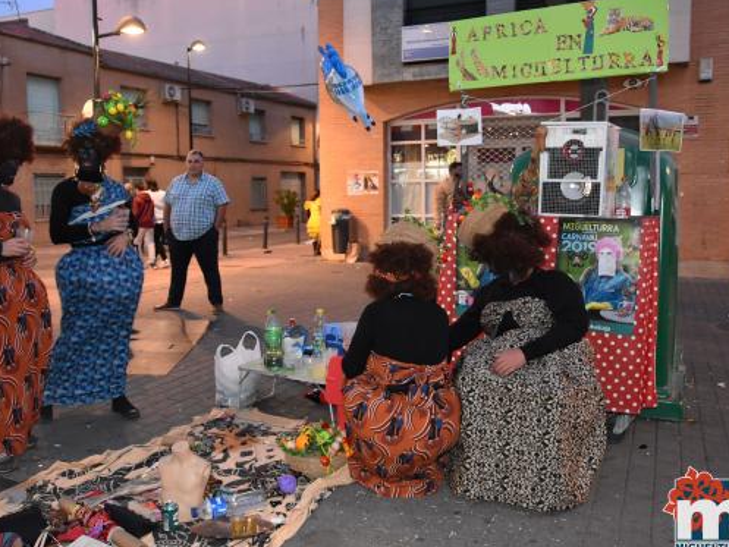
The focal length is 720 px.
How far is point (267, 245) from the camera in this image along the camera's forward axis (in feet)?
64.6

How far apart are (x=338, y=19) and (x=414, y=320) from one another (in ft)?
38.9

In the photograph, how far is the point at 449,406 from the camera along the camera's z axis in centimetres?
373

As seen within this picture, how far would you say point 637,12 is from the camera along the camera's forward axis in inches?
188

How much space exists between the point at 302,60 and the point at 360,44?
68.6 ft

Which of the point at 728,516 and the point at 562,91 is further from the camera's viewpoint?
the point at 562,91

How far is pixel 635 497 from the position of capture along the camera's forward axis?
12.7 ft

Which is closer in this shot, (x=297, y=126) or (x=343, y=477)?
(x=343, y=477)

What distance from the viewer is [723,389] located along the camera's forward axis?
19.3 ft

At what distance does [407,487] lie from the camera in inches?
151

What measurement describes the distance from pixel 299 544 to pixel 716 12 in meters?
11.6

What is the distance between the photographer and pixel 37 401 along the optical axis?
442 centimetres

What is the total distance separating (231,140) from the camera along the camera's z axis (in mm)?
29995

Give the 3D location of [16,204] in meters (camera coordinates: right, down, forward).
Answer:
(-2.12, -0.42, 4.34)

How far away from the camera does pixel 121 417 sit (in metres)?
5.17

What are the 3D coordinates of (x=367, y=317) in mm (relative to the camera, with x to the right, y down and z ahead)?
(14, 225, 3704)

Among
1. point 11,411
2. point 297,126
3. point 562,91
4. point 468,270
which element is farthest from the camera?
point 297,126

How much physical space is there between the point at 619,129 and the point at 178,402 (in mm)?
3763

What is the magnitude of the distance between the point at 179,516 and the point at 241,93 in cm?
2776

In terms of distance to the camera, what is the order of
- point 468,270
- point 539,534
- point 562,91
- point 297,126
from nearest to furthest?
point 539,534 < point 468,270 < point 562,91 < point 297,126

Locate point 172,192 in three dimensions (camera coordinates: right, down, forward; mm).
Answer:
(-2316, -972, 8664)

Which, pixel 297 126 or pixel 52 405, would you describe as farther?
pixel 297 126

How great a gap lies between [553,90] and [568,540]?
10766mm
